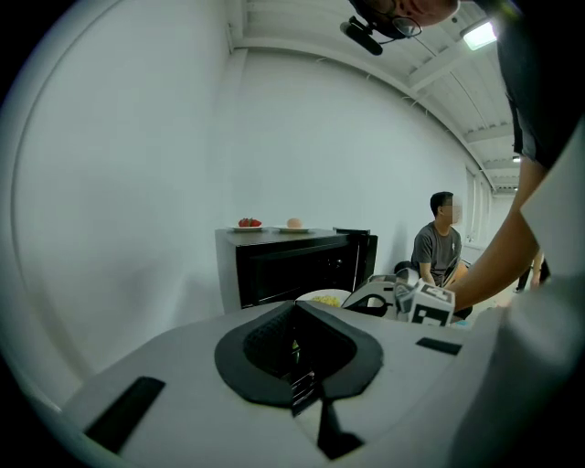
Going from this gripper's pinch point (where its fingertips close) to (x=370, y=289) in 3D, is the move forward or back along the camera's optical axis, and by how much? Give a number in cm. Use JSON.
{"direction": "forward", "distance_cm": 11.2}

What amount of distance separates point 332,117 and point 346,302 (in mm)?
1319

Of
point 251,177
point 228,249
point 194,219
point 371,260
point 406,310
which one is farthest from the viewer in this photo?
point 251,177

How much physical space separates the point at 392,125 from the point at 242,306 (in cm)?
189.5

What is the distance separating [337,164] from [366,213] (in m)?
0.478

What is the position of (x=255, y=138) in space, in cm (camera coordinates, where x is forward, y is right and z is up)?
(85.0, -26.7, 67.7)

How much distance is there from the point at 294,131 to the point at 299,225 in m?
0.863

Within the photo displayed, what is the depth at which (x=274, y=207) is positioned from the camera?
948 mm

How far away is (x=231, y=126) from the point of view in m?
0.795

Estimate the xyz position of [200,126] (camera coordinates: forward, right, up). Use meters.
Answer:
(0.706, -0.640, 0.743)

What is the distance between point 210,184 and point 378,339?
104.5 centimetres

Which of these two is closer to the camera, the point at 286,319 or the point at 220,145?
the point at 286,319

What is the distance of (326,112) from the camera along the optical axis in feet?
3.007

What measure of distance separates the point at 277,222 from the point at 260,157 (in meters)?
0.476

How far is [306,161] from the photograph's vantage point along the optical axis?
3.103 ft

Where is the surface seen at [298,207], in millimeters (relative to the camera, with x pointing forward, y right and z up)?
(981, 38, 192)

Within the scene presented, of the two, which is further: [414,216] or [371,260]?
[414,216]

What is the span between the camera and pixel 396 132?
3.493 ft

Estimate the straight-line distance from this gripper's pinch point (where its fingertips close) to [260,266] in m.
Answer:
0.137

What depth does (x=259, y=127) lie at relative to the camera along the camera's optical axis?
2.765 feet

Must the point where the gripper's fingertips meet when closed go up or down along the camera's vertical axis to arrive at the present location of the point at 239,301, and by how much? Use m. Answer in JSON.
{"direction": "down", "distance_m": 0.066}

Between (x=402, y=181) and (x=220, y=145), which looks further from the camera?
(x=402, y=181)

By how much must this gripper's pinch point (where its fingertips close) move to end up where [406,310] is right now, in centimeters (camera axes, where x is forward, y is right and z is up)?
(5.2, 16.6, -6.5)

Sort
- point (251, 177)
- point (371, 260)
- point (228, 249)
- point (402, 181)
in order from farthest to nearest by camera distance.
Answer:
point (402, 181) → point (251, 177) → point (371, 260) → point (228, 249)

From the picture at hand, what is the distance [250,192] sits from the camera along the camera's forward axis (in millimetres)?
897

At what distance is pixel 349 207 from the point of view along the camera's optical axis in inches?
41.89

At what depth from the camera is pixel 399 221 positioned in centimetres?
119.3
